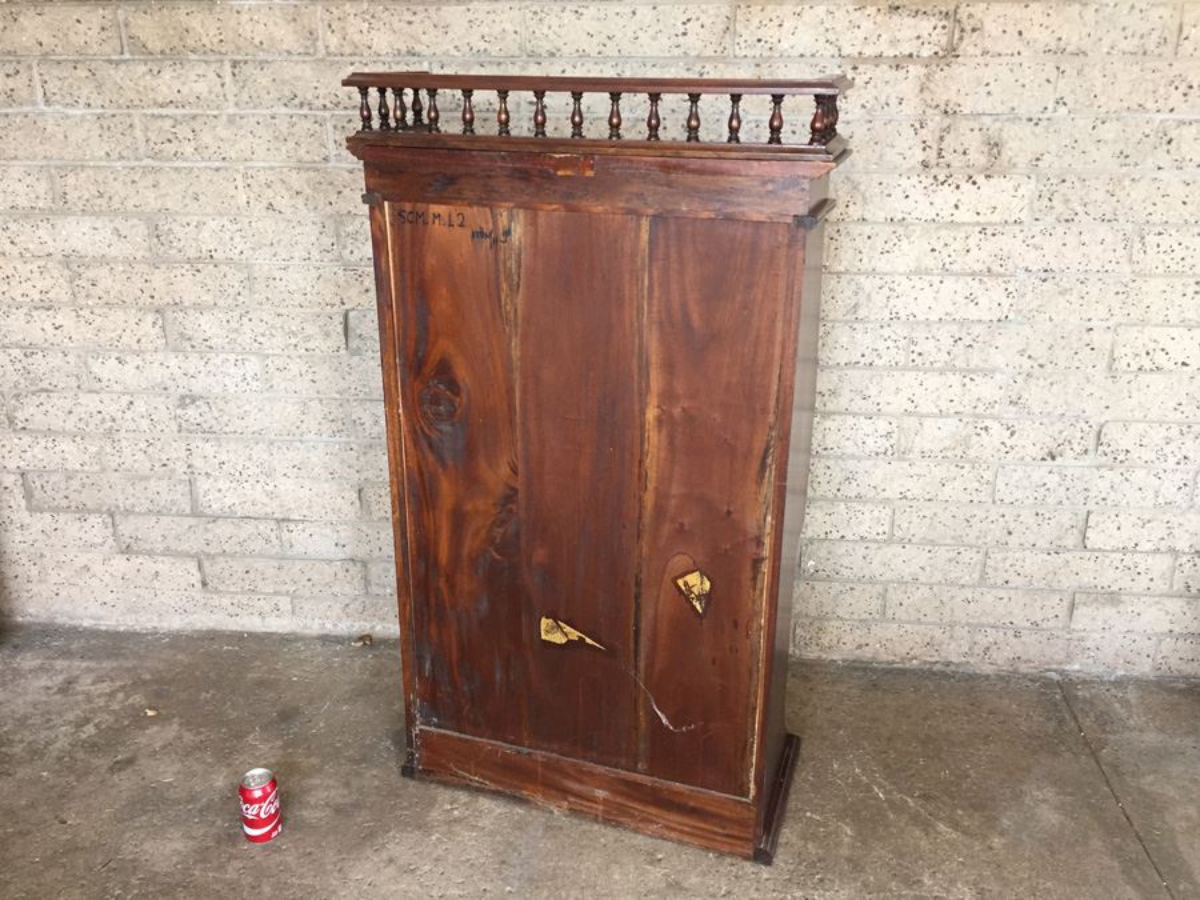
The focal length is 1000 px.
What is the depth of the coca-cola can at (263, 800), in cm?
181.8
